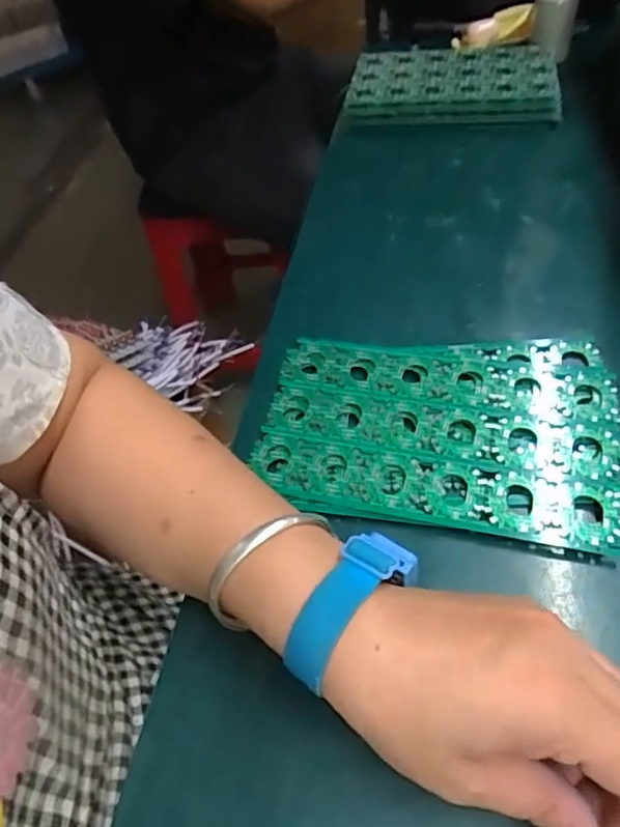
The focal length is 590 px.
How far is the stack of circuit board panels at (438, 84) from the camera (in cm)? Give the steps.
Endpoints: (346, 91), (559, 83)
Real size ≈ 22.3 cm
Apparent size = √((559 − 346)² + (91 − 83)²) = 213 px
Distance from the camera = focal length × real size / apparent size = 590 × 22.3 / 213 = 61.8 cm
